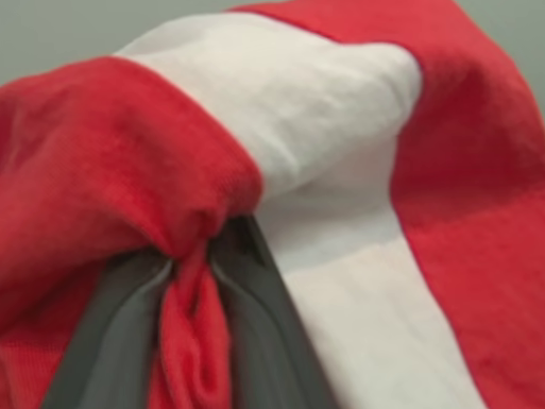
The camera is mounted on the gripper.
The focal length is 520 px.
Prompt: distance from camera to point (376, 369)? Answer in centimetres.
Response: 9.1cm

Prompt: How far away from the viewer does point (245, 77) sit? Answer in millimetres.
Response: 84mm

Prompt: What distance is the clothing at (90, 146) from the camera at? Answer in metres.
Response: 0.075m

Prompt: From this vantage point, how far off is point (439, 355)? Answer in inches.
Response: 3.9in

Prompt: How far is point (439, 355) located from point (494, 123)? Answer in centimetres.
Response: 4.6cm

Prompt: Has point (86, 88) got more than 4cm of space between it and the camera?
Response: yes

